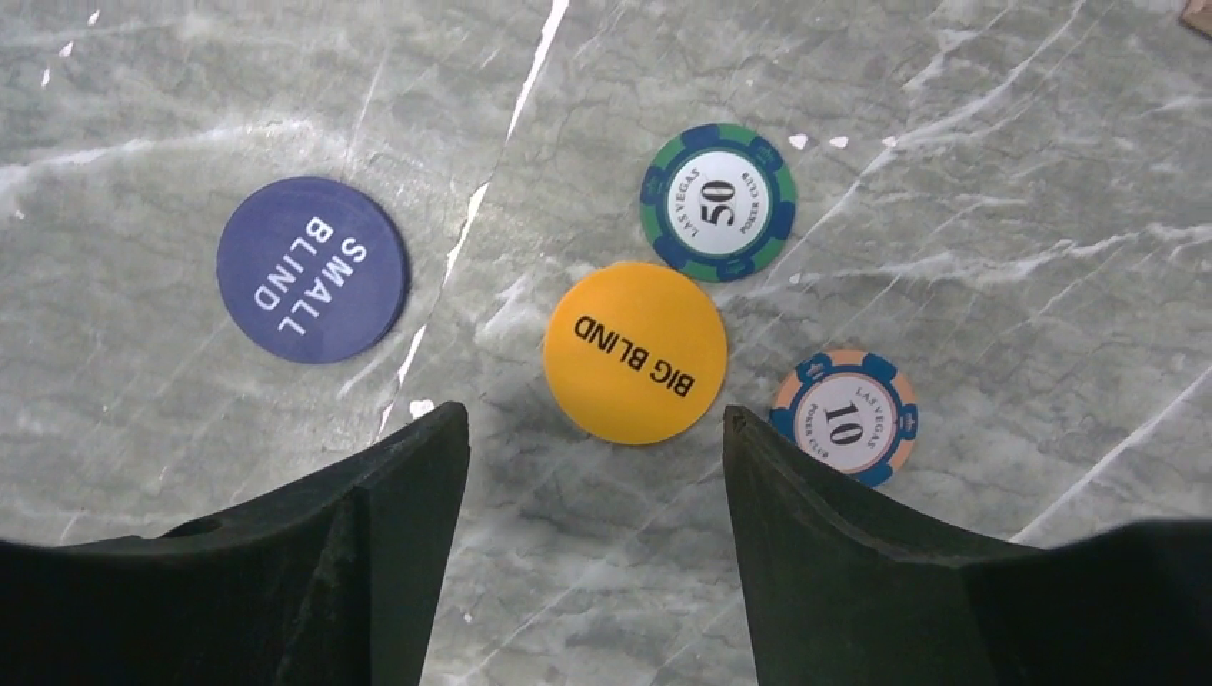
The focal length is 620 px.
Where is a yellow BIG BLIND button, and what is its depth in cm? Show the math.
Pixel: (638, 342)
Edge pixels: (543, 354), (726, 354)
Apparent span = 726 - 543 = 183 px
Real span ≈ 4.8 cm
Depth = focal length × real span / apparent span = 620 × 4.8 / 183 = 16.3 cm
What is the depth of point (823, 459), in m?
0.169
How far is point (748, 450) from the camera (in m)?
0.118
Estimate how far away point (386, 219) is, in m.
0.159
